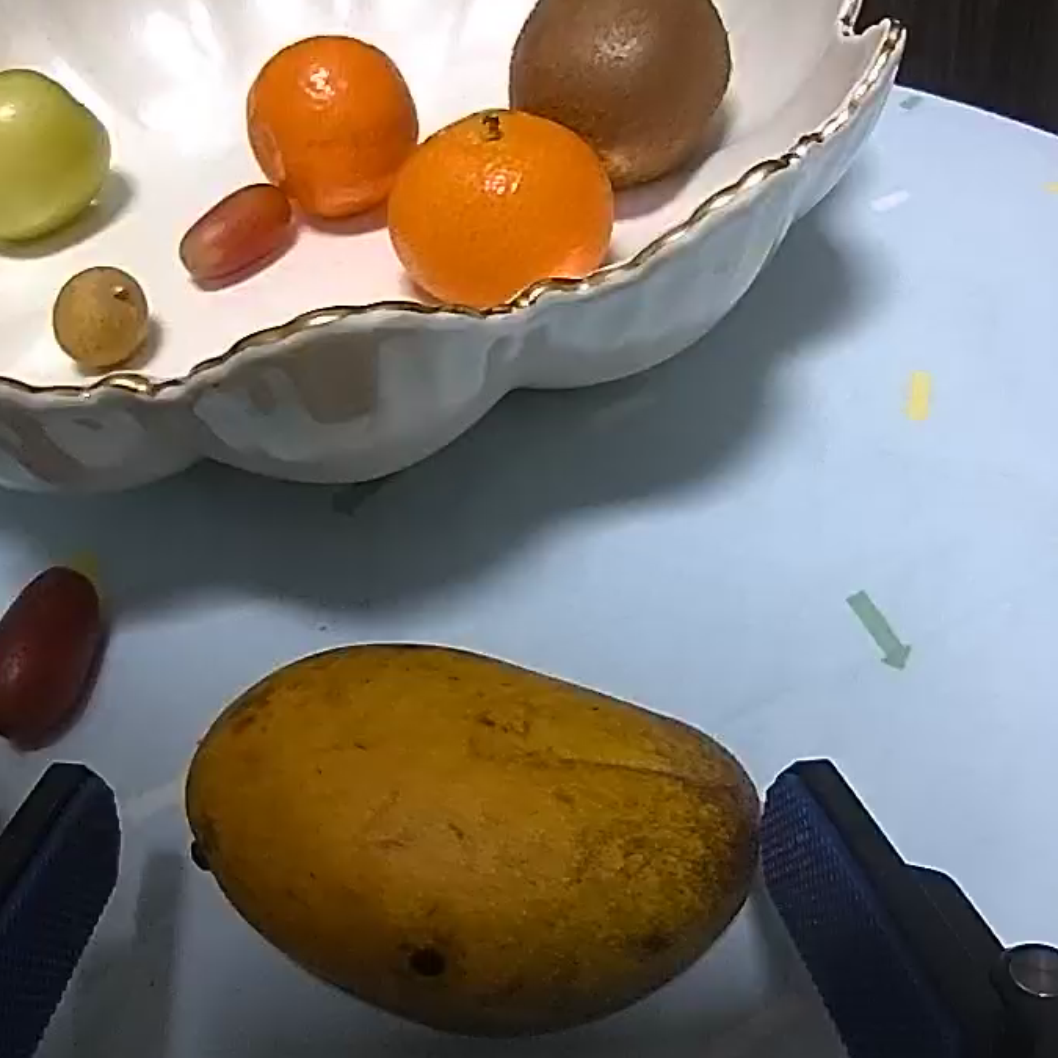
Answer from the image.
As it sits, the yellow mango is 3.3 centimeters tall.
